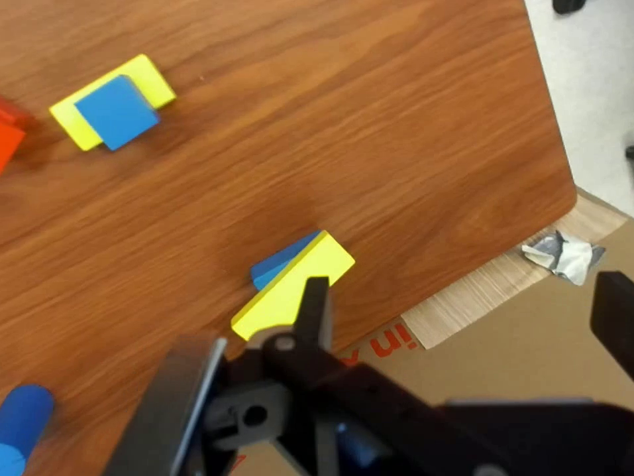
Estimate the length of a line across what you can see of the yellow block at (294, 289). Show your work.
Actual size: about 8.7 cm
Edge pixels: (244, 338), (340, 245)
Apparent size = sqrt((340 - 244)^2 + (338 - 245)^2) = 134 px
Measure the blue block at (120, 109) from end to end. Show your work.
Actual size: about 3.0 cm
Edge pixels: (93, 128), (142, 96)
Apparent size = sqrt((142 - 93)^2 + (128 - 96)^2) = 59 px
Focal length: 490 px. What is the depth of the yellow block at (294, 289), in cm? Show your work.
Depth = focal length * actual size / apparent size = 490 * 8.7 / 134 = 31.8 cm
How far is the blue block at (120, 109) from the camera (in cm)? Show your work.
Depth = focal length * actual size / apparent size = 490 * 3.0 / 59 = 24.9 cm
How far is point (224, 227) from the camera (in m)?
0.34
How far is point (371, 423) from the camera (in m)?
0.08
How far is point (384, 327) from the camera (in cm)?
41.9
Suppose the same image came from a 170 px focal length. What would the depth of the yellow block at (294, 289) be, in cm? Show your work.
Depth = focal length * actual size / apparent size = 170 * 8.7 / 134 = 11.0 cm
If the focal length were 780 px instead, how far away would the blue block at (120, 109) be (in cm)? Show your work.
Depth = focal length * actual size / apparent size = 780 * 3.0 / 59 = 39.7 cm
